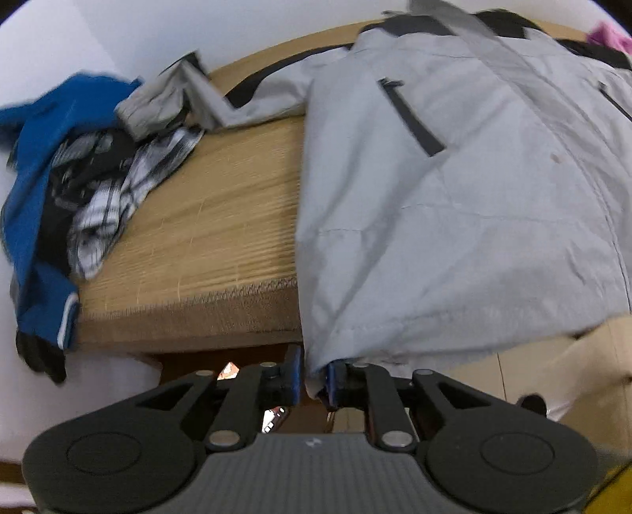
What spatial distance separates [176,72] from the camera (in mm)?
336

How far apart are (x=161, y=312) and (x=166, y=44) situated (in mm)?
881

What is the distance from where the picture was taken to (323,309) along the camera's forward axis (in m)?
0.150

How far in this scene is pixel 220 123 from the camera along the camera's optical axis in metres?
0.389

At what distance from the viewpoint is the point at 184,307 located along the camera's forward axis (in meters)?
0.235

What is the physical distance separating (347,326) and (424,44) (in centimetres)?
45.5

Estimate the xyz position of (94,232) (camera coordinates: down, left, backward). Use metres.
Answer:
(-0.061, 0.301, -0.315)

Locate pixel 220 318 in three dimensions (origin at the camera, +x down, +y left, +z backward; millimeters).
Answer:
(35, 79, -235)

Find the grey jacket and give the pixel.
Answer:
(454, 190)

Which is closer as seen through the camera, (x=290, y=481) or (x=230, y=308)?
(x=290, y=481)

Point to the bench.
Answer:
(221, 222)

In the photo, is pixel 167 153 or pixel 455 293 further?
pixel 167 153

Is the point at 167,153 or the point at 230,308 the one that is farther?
the point at 167,153

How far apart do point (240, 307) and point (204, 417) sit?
6.01 inches

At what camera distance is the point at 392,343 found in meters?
0.140

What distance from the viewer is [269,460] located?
5.1cm

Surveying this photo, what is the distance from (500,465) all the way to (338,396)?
64 millimetres

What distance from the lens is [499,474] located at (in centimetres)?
4.0

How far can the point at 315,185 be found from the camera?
0.210 meters
